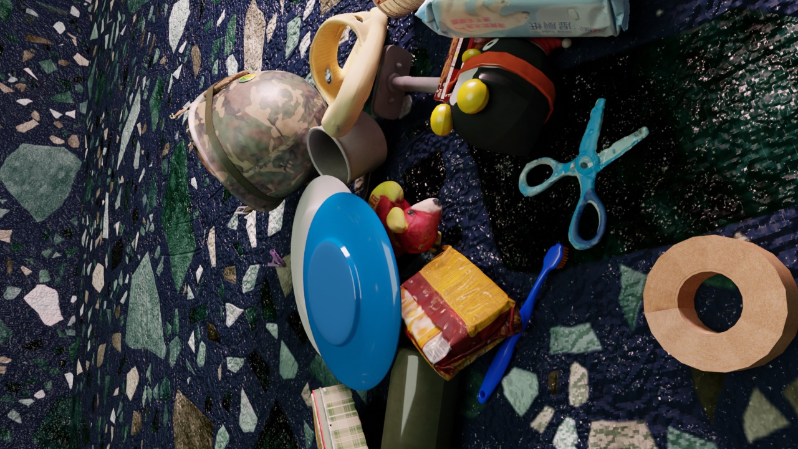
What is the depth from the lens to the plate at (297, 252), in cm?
73.1
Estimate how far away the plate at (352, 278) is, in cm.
64.7
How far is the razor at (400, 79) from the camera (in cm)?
68.1
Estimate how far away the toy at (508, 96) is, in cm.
53.8
